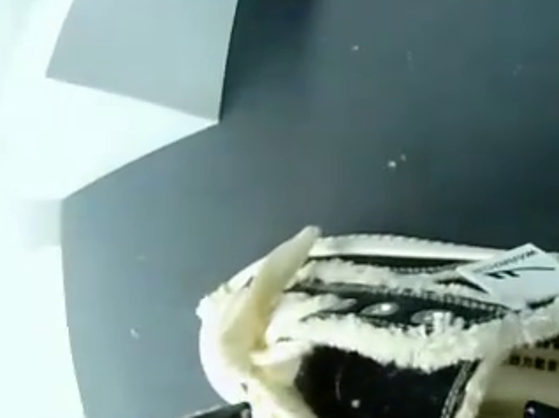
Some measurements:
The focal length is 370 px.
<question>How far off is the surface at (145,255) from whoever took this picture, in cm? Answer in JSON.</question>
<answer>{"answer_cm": 32.9}</answer>
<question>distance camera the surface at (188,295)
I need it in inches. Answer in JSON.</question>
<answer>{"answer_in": 11.1}</answer>
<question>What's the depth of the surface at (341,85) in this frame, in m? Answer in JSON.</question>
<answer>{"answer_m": 0.213}</answer>
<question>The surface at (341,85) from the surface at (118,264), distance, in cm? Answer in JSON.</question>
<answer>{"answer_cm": 28.5}</answer>
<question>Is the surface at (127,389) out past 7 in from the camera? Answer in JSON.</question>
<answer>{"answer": true}</answer>
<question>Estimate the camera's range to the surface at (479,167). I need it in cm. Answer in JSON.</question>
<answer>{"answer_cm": 15.8}</answer>
